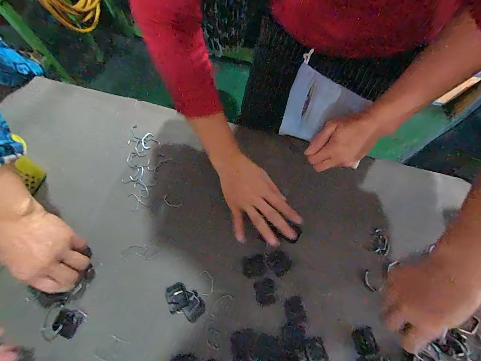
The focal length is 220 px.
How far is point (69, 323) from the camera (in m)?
0.322
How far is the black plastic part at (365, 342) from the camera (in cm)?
33.8
